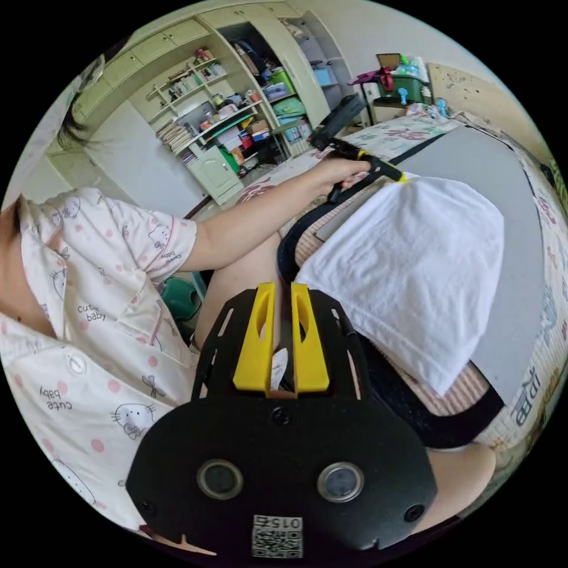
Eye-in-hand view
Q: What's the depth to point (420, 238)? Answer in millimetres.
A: 274 mm.
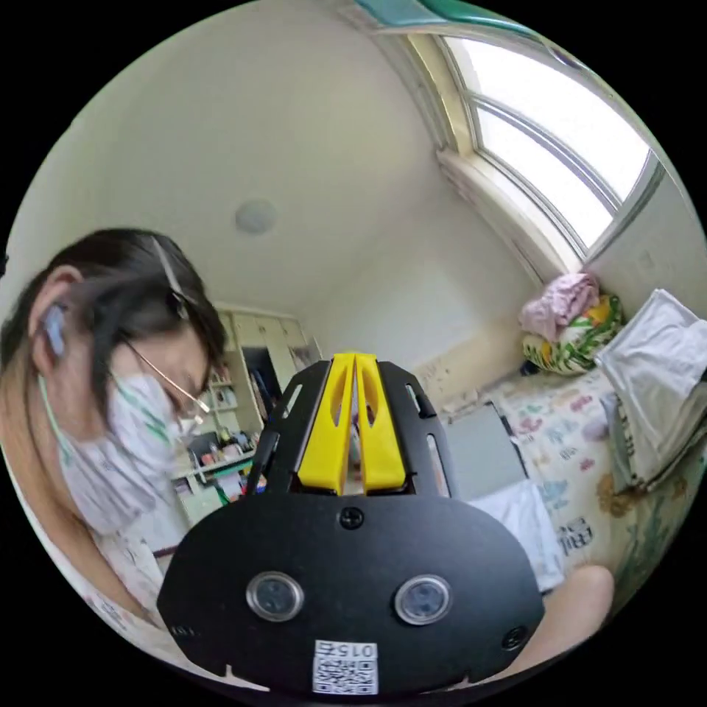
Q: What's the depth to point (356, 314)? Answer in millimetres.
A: 4862 mm.
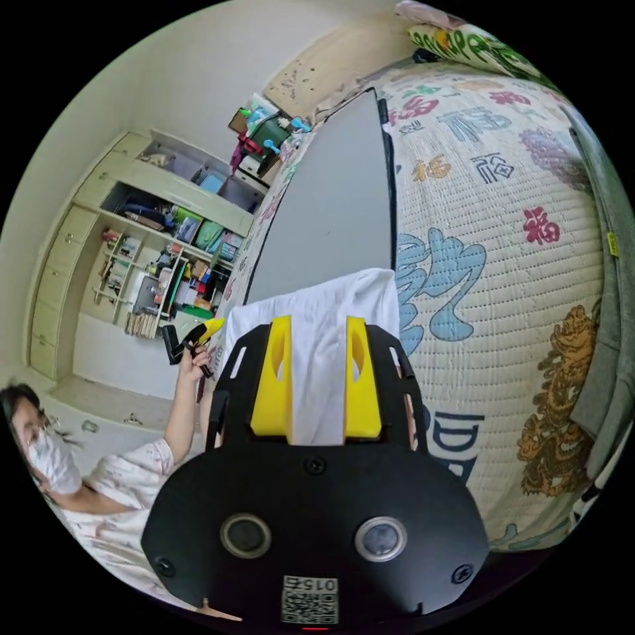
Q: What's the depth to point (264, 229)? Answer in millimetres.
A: 1113 mm.
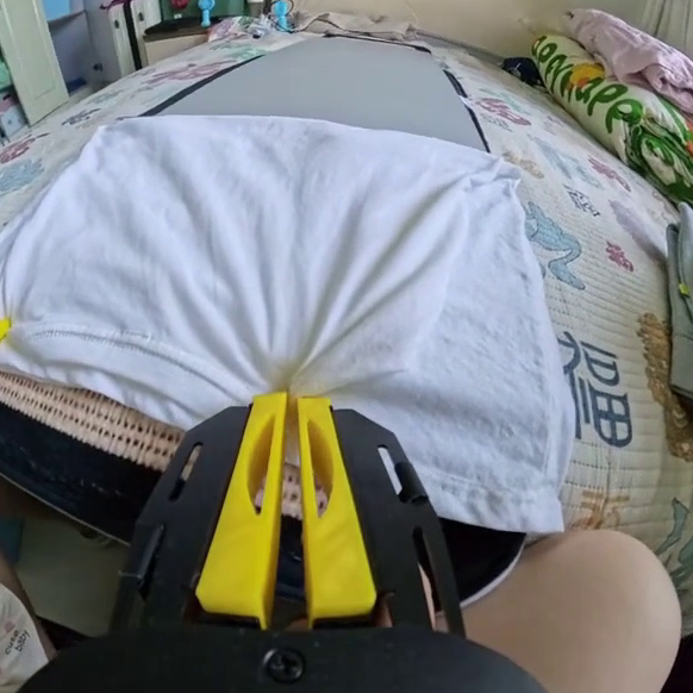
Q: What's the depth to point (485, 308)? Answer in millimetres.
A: 313 mm.
